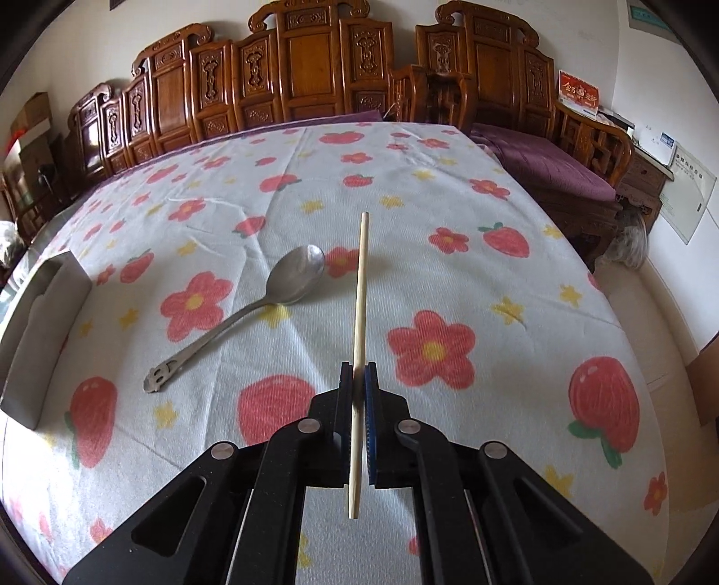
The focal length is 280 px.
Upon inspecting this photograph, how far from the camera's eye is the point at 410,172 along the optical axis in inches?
12.58

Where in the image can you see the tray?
(41,333)

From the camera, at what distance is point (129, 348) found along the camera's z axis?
0.544 feet

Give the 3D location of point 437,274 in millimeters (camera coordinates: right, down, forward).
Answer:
(60, -22, 202)

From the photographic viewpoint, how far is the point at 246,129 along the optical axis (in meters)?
1.00

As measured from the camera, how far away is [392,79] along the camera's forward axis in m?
0.84

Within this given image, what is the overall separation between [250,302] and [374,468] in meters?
0.15

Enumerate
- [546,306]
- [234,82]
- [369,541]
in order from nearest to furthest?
1. [369,541]
2. [546,306]
3. [234,82]

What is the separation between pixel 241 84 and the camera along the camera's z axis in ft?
2.79

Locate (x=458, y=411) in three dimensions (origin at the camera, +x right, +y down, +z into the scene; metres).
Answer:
(0.055, 0.059, 0.136)

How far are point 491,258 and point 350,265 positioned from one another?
11.8cm

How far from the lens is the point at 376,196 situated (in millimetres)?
278

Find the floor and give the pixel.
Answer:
(633, 315)

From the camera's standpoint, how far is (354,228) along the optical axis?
0.794 feet

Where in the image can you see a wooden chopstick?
(361, 288)

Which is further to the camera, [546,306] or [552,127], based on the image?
[552,127]

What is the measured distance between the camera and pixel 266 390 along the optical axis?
0.488ft

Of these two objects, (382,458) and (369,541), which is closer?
(382,458)

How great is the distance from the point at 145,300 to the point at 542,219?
1.374 ft

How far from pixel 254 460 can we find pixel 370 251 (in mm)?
180
